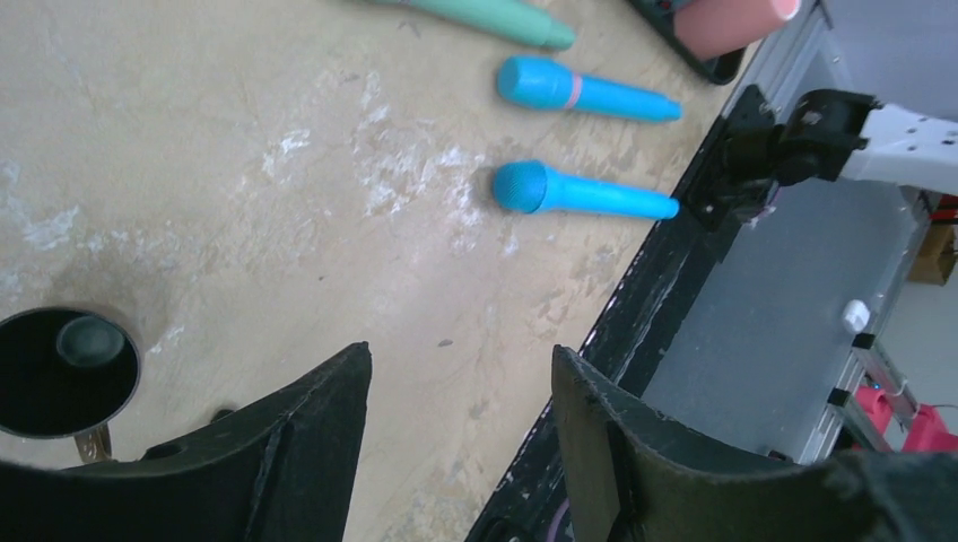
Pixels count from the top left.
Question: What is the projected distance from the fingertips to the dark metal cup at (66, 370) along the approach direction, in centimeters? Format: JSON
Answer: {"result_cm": 7.4}

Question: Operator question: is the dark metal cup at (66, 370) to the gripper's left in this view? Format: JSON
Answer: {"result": true}

